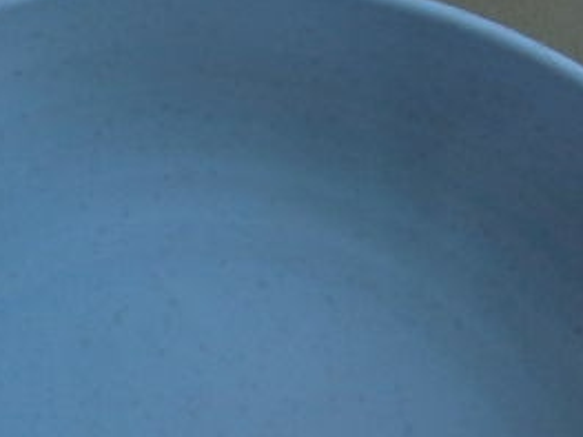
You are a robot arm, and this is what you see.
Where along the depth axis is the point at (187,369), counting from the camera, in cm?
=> Estimated at 18 cm.
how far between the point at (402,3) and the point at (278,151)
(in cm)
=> 3 cm
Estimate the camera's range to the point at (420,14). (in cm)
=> I'd estimate 16 cm.
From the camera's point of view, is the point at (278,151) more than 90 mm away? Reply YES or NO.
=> YES
